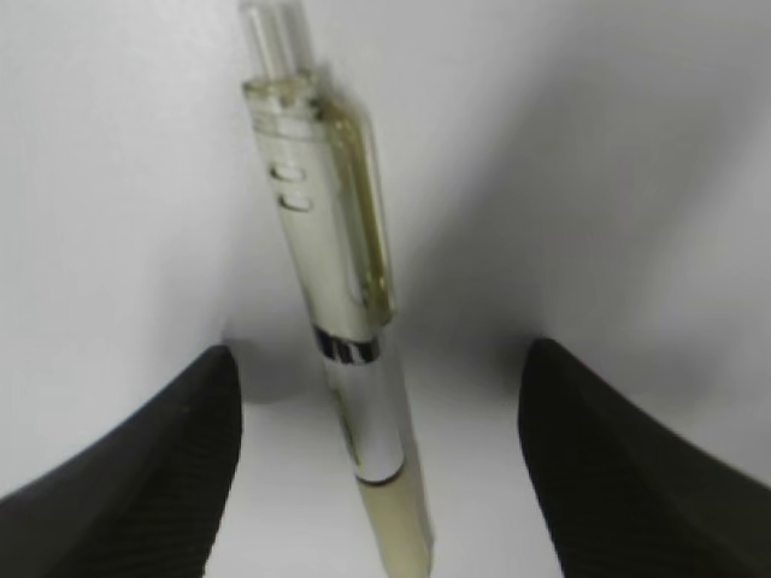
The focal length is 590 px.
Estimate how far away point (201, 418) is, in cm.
9.7
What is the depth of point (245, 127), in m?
0.094
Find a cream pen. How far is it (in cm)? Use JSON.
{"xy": [343, 301], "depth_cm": 10.2}
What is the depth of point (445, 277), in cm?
10.8
